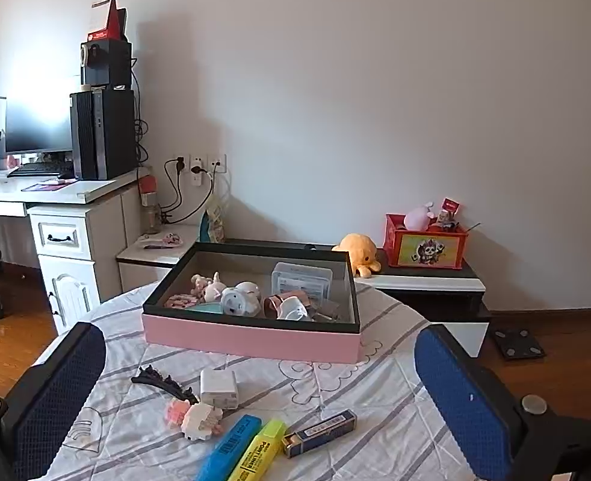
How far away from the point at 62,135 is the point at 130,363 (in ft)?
4.989

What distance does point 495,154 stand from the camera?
1.528 m

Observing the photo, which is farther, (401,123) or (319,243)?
(319,243)

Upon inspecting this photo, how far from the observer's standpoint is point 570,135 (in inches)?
57.30

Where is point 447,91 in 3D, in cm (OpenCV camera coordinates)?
(69.1, -64.4, 146.0)

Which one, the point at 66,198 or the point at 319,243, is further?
the point at 319,243

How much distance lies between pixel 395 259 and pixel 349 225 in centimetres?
28.7

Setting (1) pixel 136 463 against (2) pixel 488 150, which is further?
(2) pixel 488 150

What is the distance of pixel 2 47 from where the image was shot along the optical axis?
146.6 cm

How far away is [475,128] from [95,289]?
5.751 feet

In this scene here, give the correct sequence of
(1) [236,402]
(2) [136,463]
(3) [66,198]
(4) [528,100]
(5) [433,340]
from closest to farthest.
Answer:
(5) [433,340]
(2) [136,463]
(1) [236,402]
(3) [66,198]
(4) [528,100]

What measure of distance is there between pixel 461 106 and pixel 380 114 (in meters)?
0.389

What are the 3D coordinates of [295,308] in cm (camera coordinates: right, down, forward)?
(0.0, 9.2, 49.8)

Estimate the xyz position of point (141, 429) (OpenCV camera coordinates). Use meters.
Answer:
(-0.153, 0.197, 0.323)

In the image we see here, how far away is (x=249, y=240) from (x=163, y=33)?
3.495 feet

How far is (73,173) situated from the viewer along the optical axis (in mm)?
1415

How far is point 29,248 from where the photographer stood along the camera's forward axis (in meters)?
1.914

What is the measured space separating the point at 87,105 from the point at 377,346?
1363 millimetres

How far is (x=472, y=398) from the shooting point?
7.9 centimetres

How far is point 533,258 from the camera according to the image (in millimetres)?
1675

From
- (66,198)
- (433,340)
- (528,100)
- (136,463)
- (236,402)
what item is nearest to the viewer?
(433,340)

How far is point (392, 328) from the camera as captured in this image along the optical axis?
20.91 inches

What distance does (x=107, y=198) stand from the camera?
1300mm
